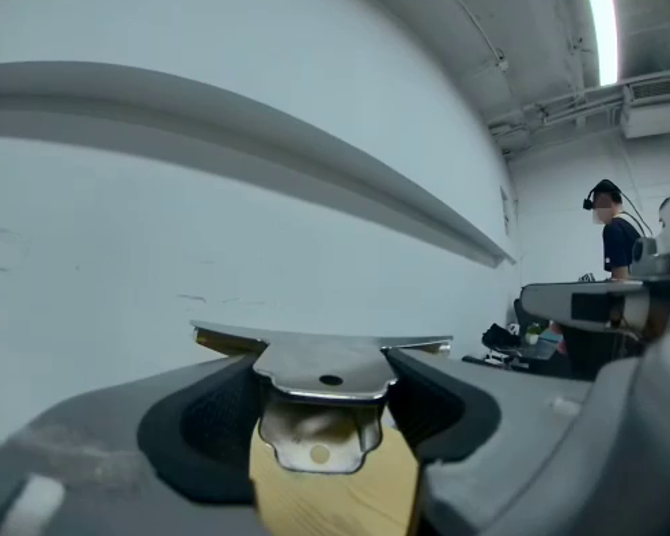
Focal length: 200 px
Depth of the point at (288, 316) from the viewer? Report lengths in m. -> approx. 0.623 m
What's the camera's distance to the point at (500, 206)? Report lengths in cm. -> approx. 174.4 cm
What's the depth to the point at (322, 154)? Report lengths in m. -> approx. 0.618 m
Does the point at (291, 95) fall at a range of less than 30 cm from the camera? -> nope
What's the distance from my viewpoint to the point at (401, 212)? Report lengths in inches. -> approx. 37.8 in
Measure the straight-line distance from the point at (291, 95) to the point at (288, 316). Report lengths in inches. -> approx. 25.4 in
